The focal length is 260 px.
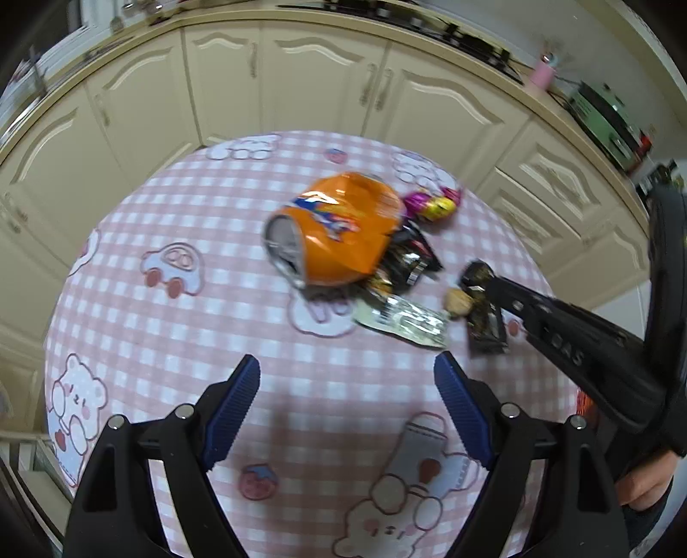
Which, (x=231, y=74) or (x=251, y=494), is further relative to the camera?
(x=231, y=74)

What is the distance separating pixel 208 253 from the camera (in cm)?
19.2

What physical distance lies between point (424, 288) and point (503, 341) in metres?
0.085

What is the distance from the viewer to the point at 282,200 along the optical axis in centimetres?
22.3

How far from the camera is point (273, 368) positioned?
0.555 ft

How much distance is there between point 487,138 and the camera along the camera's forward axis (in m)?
0.564

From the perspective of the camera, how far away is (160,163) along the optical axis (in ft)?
2.875

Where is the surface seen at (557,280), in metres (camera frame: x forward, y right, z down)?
(0.822, 0.865, -0.030)

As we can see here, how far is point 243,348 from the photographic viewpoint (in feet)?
0.559

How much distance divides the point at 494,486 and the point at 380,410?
0.439 ft

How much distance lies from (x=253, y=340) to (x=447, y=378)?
0.428ft

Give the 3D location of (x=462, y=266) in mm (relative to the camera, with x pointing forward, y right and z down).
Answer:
(229, 108, -19)

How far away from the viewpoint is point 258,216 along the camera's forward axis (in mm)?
213

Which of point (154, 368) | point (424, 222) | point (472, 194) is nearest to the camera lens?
point (154, 368)

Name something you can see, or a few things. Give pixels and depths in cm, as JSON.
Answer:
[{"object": "silver-white wrapper", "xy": [404, 320], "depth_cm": 19.8}, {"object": "black snack wrapper", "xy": [408, 258], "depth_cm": 20.9}, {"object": "pink checked tablecloth", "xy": [172, 344], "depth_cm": 16.0}, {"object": "small brown nut shell", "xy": [460, 301], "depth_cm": 19.7}, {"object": "crushed orange can", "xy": [339, 228], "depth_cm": 18.5}]

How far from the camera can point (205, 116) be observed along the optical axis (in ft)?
2.881

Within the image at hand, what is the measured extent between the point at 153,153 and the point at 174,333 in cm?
112.5

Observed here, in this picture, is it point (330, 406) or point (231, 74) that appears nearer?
point (330, 406)
